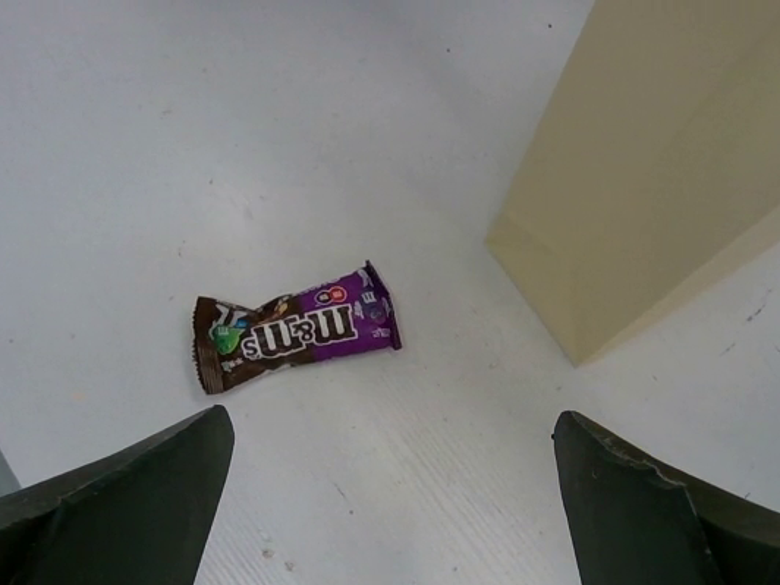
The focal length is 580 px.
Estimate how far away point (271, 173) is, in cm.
40.9
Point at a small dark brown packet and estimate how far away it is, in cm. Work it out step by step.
Pixel: (339, 318)
Opposite edges: (193, 349), (391, 305)
Apparent span = sqrt((391 - 193)^2 + (349 - 305)^2) = 203 px
True span ≈ 12.6 cm
Distance from the camera = focal length * true span / apparent span = 580 * 12.6 / 203 = 36.0 cm
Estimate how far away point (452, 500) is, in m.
0.362
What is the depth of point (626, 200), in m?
0.270
